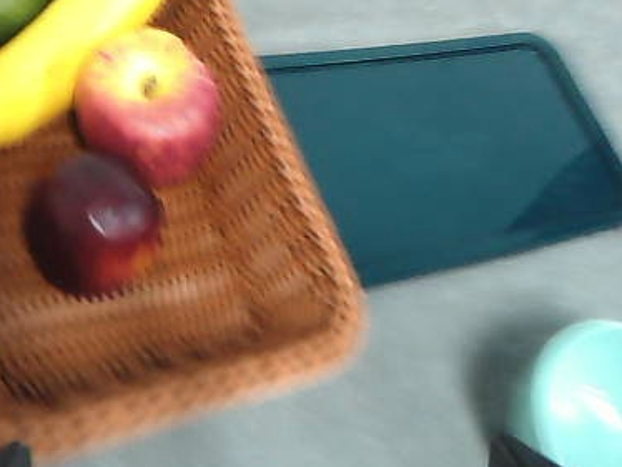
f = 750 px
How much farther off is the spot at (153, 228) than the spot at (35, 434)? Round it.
6 centimetres
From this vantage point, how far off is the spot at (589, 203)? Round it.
53 centimetres
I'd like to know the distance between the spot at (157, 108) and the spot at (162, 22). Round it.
11 centimetres
